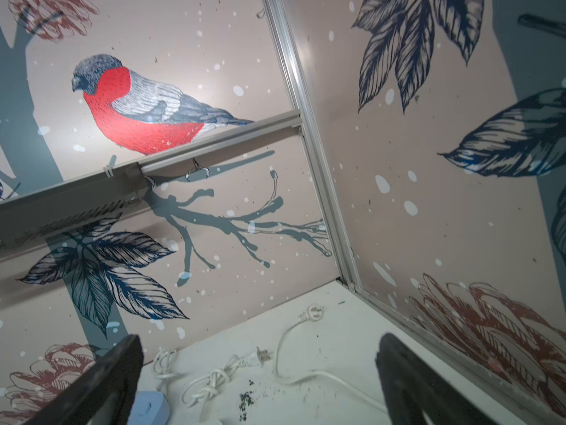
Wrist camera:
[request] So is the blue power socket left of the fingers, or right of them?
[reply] Left
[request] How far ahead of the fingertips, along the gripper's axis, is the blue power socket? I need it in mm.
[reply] About 147 mm
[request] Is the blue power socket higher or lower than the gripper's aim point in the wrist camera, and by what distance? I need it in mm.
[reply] Down: 347 mm
